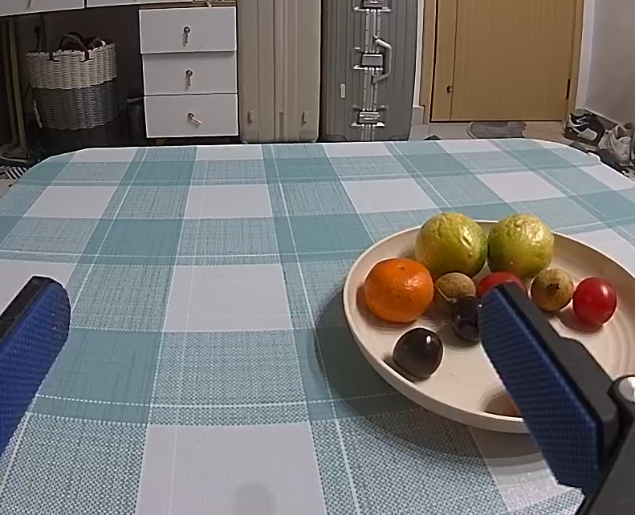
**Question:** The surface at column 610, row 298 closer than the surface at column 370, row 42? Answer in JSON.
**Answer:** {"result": true}

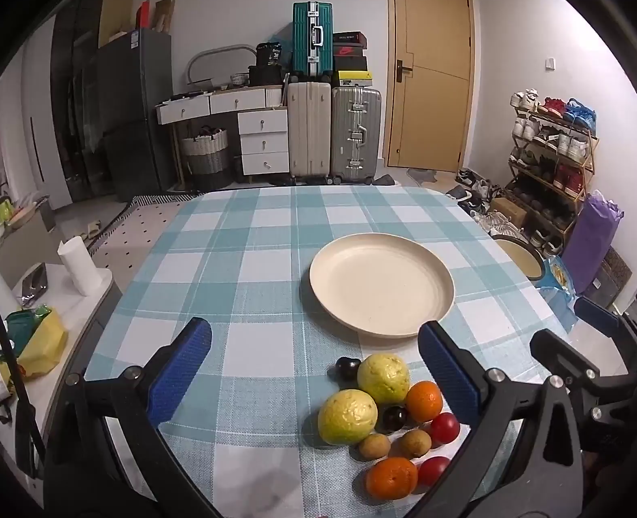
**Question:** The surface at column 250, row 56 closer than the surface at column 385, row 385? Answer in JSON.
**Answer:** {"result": false}

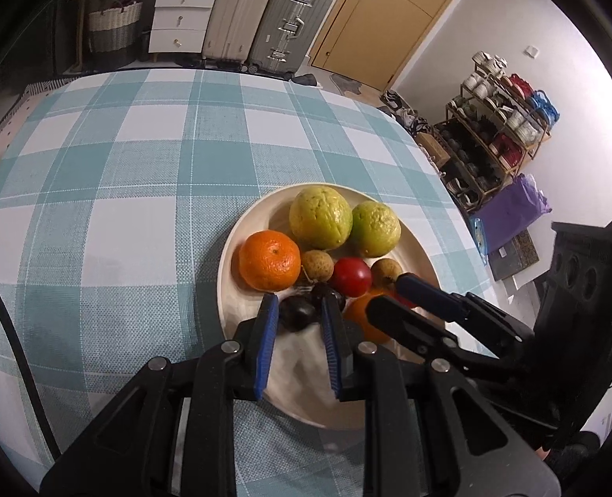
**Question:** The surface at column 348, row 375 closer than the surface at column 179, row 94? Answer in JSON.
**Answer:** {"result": true}

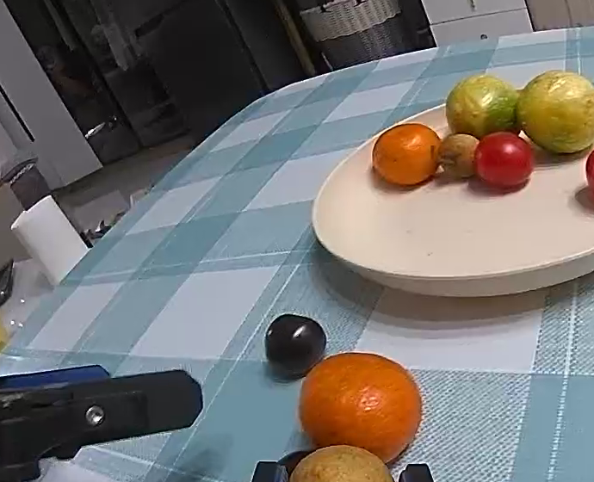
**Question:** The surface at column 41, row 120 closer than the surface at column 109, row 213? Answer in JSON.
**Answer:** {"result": false}

